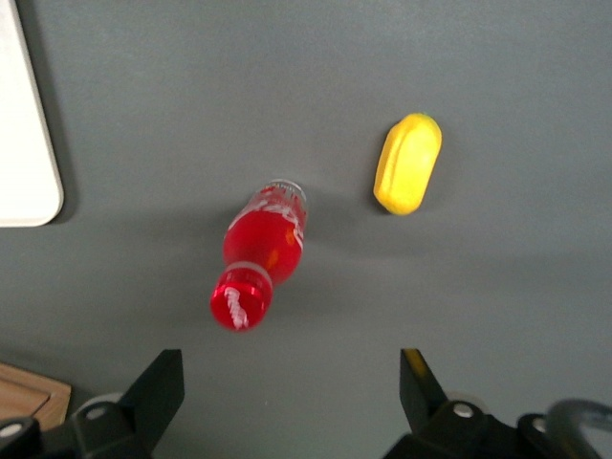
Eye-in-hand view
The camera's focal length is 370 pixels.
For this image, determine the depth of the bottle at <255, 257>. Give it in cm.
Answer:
It's roughly 19.5 centimeters from the lens.
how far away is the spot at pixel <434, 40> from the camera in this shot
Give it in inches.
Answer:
Looks like 11.7 inches.
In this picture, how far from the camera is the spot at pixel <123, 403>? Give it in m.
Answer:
I'd estimate 0.106 meters.
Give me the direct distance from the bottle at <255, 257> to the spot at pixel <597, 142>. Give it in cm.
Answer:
Roughly 31.8 centimeters.
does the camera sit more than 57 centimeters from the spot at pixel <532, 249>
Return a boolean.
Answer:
false
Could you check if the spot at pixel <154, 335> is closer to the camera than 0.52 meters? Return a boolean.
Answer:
true
